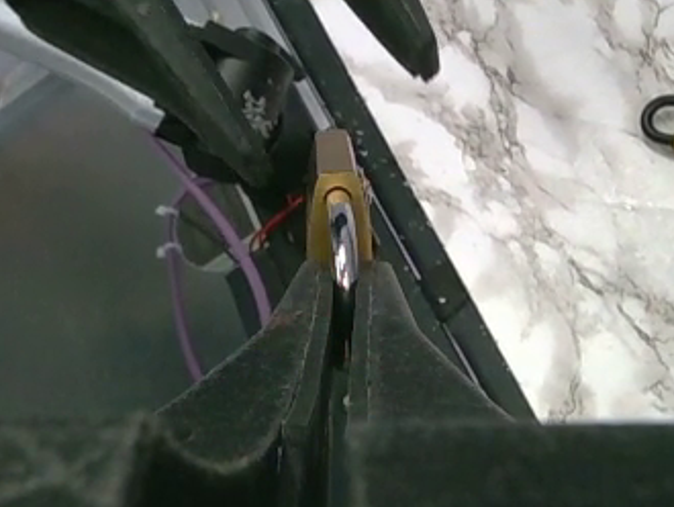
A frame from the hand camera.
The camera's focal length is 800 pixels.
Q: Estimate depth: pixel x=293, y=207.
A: ~58.6 cm
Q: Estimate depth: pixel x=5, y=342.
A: ~67.5 cm
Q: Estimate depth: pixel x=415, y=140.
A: ~57.6 cm
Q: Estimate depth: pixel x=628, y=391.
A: ~46.2 cm
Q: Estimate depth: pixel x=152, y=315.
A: ~62.1 cm
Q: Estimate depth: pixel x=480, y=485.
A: ~3.3 cm
